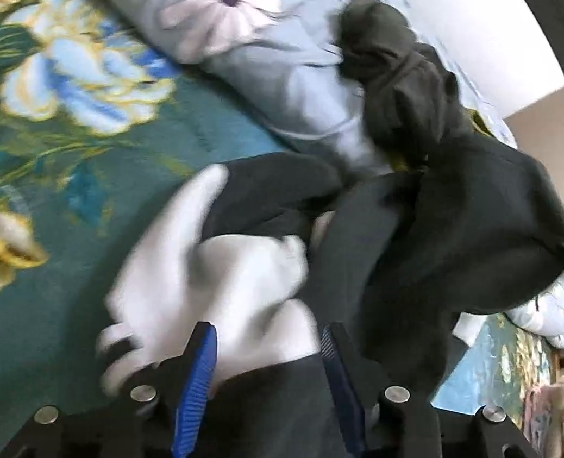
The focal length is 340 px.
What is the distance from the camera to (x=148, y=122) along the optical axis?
0.26 m

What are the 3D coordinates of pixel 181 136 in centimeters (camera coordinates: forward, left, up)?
(27.9, 8.8, 8.2)

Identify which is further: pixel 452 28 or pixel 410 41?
pixel 452 28

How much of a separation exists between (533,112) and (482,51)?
196.1 cm

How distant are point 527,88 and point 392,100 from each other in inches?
71.92

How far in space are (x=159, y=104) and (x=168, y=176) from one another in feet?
0.24

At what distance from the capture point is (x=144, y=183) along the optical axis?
24.5cm

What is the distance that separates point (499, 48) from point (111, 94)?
6.154 ft

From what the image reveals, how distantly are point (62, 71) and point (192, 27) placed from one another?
132 mm

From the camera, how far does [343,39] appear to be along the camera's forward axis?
1.225ft

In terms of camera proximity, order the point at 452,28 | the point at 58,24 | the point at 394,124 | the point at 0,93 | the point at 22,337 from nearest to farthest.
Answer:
the point at 22,337 → the point at 0,93 → the point at 58,24 → the point at 394,124 → the point at 452,28

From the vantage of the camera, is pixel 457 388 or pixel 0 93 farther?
pixel 457 388

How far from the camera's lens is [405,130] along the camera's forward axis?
1.183 ft

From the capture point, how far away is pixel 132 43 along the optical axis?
27.6 cm

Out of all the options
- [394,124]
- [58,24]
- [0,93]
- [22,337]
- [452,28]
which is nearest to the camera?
[22,337]

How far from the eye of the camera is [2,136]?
0.602 feet

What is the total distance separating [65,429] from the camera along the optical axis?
0.191 feet

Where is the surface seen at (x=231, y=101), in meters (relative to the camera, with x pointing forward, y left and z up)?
(0.321, 0.050, 0.129)

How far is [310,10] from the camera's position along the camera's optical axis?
1.211 feet

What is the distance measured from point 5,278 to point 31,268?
0.068 feet

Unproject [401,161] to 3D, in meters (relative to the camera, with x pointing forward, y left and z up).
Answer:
(0.387, -0.146, 0.082)

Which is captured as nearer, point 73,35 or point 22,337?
point 22,337

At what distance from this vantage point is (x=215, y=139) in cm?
29.8
